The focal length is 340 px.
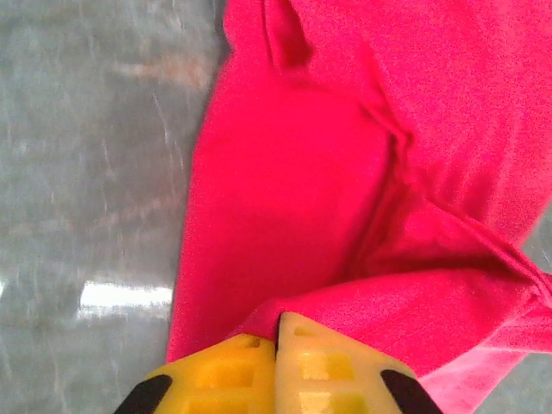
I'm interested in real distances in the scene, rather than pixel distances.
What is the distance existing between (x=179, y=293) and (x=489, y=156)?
0.521ft

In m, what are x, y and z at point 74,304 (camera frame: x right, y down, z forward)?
(-0.079, 0.039, 0.135)

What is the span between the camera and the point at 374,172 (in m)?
0.148

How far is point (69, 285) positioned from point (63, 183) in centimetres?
4.2

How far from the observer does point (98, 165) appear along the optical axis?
4.76 inches

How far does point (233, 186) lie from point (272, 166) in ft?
0.059

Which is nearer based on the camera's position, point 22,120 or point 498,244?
point 22,120

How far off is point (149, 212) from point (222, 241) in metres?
0.031

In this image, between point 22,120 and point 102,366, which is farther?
point 102,366

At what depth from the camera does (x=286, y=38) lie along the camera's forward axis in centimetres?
12.1

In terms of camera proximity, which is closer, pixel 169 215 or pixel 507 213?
pixel 169 215

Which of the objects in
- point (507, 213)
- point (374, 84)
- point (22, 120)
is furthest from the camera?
point (507, 213)

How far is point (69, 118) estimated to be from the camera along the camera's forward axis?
113mm

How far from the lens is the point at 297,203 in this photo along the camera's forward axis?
0.145 meters

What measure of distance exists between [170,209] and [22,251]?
54 mm

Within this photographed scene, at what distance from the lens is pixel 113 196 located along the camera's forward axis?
126 mm

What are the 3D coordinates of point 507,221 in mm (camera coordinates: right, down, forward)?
(128, 7, 183)

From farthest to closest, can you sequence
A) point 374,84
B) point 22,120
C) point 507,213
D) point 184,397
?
point 507,213 → point 374,84 → point 22,120 → point 184,397

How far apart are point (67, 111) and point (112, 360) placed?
106 mm

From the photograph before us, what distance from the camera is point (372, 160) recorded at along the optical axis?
147mm

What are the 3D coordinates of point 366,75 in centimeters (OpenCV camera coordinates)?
(3.7, -5.1, 13.1)

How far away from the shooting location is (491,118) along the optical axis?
0.518 feet

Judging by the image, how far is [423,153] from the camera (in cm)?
14.9
